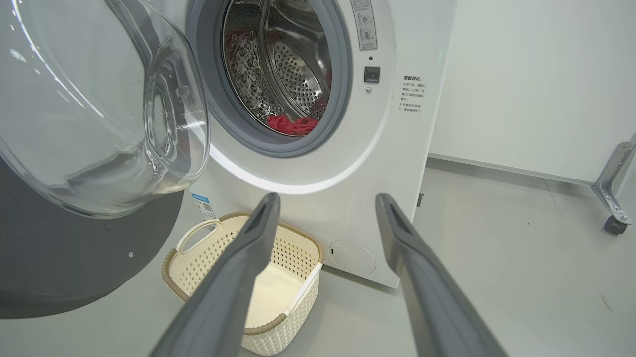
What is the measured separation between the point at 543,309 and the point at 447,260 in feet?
0.669

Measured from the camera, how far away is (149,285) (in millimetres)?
571

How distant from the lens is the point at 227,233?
0.568m

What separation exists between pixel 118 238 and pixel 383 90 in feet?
1.230

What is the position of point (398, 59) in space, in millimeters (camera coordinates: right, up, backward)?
(99, 168, -290)

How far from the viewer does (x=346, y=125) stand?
14.95 inches

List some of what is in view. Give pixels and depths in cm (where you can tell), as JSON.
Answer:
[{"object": "floor", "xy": [497, 258], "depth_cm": 60.3}, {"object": "washing machine door", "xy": [59, 258]}, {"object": "basket", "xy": [198, 266], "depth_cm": 51.9}]

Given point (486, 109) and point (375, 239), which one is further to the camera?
point (486, 109)

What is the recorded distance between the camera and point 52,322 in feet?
1.598

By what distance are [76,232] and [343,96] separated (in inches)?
13.93

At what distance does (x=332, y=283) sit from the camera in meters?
0.565

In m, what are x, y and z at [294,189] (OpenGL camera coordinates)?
(-0.044, 0.016, -0.483)

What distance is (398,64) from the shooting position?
0.293m

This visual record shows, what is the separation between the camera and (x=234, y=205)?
58.5 centimetres

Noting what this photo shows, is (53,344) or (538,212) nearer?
(53,344)

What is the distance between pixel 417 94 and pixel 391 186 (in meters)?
0.139

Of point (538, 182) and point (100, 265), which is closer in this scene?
point (100, 265)

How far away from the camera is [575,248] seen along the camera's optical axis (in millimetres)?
612
